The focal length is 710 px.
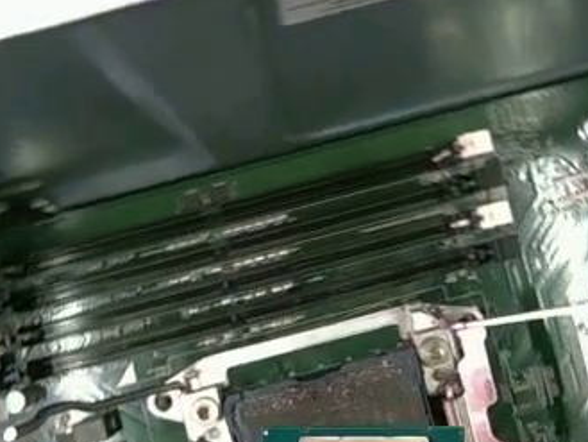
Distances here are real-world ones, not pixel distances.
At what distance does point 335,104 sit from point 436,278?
64 millimetres

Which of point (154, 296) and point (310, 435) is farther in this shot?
point (154, 296)

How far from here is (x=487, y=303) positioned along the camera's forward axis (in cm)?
21.1

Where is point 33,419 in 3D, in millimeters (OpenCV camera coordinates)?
(-78, 59, 212)

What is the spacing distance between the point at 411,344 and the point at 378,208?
41 mm

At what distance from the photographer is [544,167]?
21.3 cm

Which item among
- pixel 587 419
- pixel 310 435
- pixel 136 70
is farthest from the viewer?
pixel 587 419

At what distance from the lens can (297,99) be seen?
16.6 cm

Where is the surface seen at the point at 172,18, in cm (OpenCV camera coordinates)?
(-1.7, -2.8, 10.1)

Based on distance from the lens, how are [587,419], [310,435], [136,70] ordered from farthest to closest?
1. [587,419]
2. [310,435]
3. [136,70]

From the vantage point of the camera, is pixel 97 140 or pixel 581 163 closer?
pixel 97 140

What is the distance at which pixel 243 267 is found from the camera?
213mm

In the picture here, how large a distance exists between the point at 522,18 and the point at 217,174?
0.104m

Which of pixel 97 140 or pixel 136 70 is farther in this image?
pixel 97 140

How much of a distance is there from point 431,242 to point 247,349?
0.208 ft

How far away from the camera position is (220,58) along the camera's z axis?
0.401ft

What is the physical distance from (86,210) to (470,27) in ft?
0.419

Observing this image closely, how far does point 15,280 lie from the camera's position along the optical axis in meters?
0.211

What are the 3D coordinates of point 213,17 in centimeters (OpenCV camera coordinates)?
(-1.1, -2.9, 10.4)

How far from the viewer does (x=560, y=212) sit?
21.2 centimetres

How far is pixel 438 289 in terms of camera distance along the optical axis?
0.694ft

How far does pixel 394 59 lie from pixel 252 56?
4.1 centimetres

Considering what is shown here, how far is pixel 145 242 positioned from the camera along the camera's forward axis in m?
0.214
